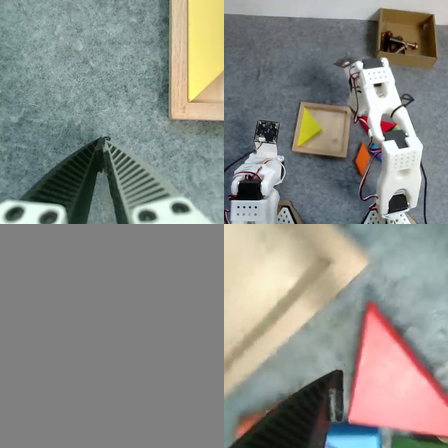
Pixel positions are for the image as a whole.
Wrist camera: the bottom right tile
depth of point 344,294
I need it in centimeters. 13.7cm
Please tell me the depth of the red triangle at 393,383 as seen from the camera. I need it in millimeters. 148mm
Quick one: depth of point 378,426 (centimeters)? 17.6cm
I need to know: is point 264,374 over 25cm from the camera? No
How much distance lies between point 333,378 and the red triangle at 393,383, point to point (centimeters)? 4.4cm
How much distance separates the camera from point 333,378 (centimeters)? 11.4cm
